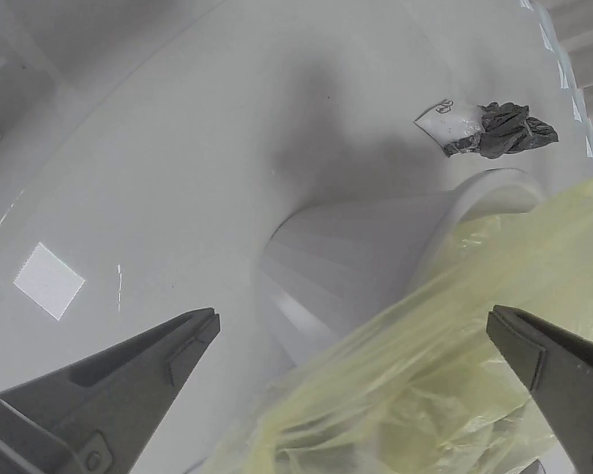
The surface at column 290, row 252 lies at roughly 27.7 centimetres from the camera.
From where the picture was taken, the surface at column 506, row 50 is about 52.3 centimetres away.
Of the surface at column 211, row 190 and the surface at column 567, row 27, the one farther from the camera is the surface at column 567, row 27.
